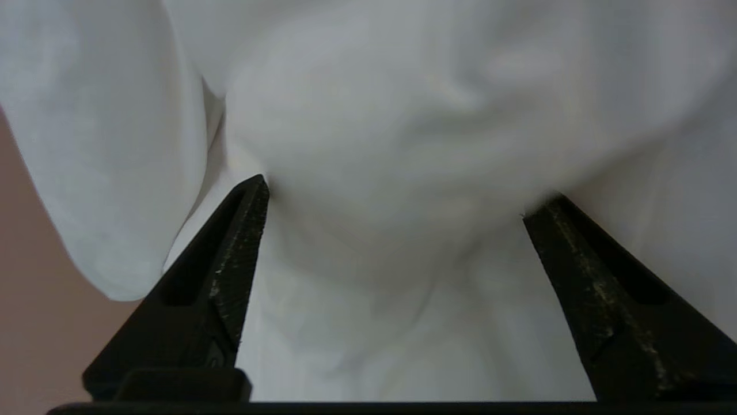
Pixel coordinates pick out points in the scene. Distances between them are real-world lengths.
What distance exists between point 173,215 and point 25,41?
7.20 inches

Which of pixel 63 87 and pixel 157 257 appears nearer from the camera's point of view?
pixel 63 87

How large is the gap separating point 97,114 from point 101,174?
0.241 feet

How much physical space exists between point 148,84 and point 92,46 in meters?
0.03

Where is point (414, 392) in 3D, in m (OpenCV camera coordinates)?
(0.019, 0.083, 0.165)

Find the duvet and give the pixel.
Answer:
[403,114]

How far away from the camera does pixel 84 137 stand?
0.26 meters

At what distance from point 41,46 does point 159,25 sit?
0.07 metres

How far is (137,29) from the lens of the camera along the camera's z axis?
0.633 ft

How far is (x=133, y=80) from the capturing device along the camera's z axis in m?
0.22

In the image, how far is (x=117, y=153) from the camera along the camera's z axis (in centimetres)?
27.0

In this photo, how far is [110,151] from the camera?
0.27 meters

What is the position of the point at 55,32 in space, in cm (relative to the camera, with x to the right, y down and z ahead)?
(-16.6, -9.2, 19.4)

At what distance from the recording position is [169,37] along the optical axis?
0.20 meters

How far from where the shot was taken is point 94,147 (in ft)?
0.87

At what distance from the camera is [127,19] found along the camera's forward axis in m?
0.19
